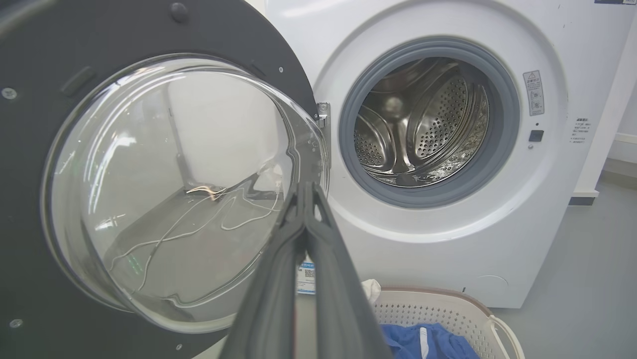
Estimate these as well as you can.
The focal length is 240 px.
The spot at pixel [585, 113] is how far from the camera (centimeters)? 40.4 centimeters
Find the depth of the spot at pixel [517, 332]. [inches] 22.6 inches
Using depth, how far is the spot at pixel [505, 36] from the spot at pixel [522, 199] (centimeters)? 31.8 centimeters
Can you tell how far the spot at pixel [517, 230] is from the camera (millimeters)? 511 millimeters
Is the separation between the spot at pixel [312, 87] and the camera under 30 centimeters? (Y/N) N
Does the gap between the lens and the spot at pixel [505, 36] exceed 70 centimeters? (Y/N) N
